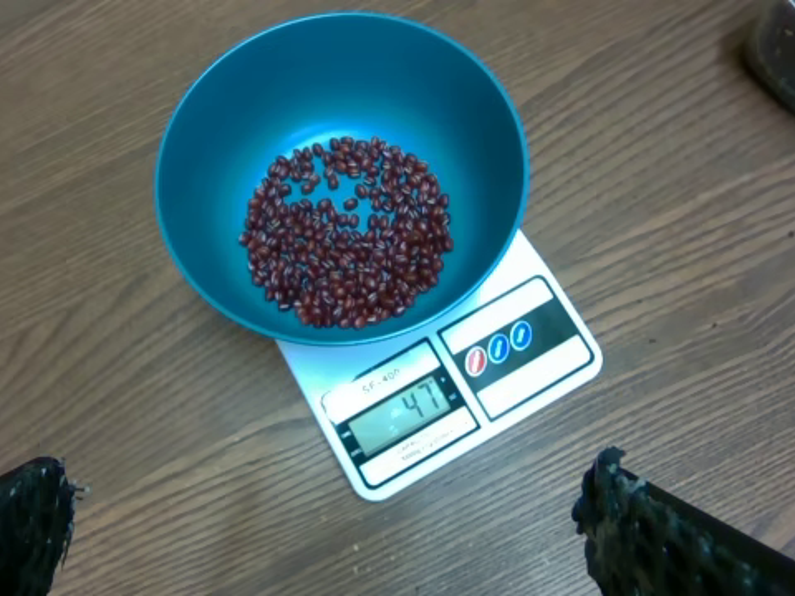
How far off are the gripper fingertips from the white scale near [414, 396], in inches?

7.9 inches

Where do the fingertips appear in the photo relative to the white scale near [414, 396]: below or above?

below

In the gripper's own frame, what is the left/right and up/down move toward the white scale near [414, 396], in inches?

right by 1.7 inches, down by 4.0 inches

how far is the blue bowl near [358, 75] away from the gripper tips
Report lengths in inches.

9.8 inches

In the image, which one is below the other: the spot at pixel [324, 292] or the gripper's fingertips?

the gripper's fingertips

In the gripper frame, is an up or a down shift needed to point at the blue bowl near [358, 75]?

up

